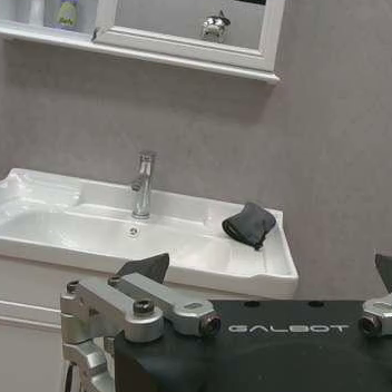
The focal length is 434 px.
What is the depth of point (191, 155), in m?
1.20
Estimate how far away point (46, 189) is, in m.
1.19
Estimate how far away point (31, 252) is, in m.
0.76
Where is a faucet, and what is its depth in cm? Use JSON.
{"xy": [144, 183], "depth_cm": 112.6}
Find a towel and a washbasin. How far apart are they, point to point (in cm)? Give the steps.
Towel: at (251, 223), depth ≈ 108.1 cm
Washbasin: at (34, 215), depth ≈ 109.7 cm
Difference across the image ≈ 55.1 cm
Depth difference = 109.7 - 108.1 = 1.6 cm
Total distance = sqrt(difference across the image^2 + depth difference^2) = sqrt(55.1^2 + 1.6^2) = 55.1 cm
